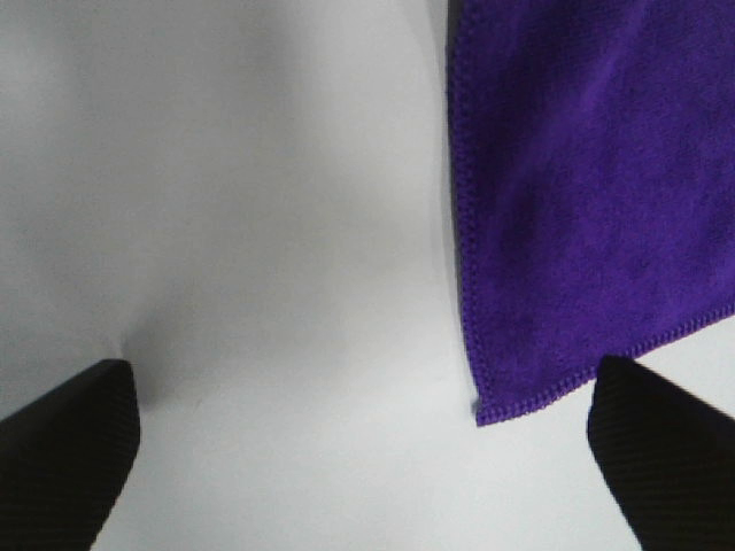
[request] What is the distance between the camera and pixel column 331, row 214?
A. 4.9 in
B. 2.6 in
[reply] A.
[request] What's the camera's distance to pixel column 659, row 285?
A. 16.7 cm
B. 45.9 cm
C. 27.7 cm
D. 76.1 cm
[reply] A.
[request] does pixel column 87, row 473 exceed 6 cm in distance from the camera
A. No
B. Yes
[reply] B.
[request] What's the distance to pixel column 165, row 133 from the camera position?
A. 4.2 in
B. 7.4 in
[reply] A.
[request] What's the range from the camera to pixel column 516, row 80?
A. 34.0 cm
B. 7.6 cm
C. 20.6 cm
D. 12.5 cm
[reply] D.
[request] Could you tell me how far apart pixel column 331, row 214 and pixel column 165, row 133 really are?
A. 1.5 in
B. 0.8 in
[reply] A.
